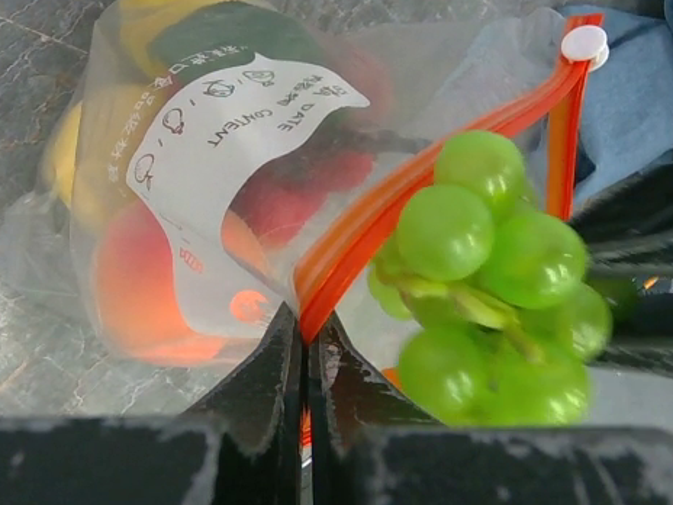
| the spot at (186, 209) camera distance | 17.1 cm |
| the spot at (604, 176) to the spot at (641, 116) straight line | 6.2 cm |
| estimated 3D distance, the spot at (263, 77) to the spot at (52, 124) | 18.9 cm |
| farther from viewpoint the spot at (52, 124) vs the spot at (263, 77) | The spot at (52, 124) |
